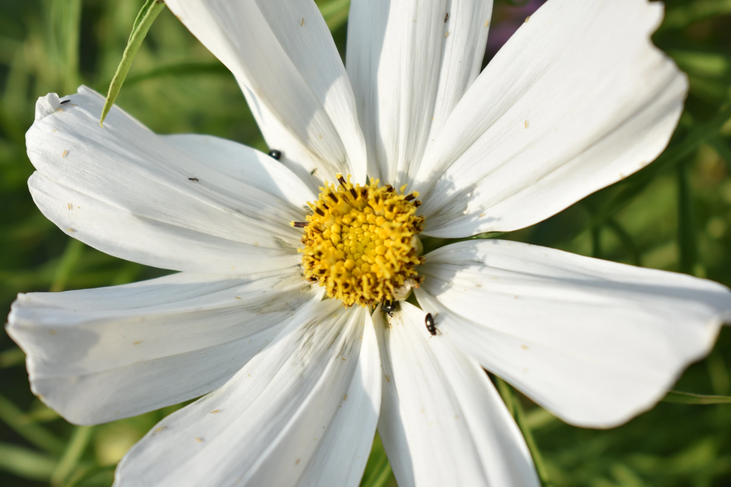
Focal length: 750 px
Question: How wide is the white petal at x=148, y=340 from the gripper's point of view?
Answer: 1.3 centimetres.

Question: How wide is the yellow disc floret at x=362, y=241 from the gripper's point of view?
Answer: 1.3 centimetres.

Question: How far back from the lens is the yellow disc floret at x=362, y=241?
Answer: 8.3 centimetres.

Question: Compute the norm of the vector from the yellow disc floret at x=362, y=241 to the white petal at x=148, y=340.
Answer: 2.5 centimetres.

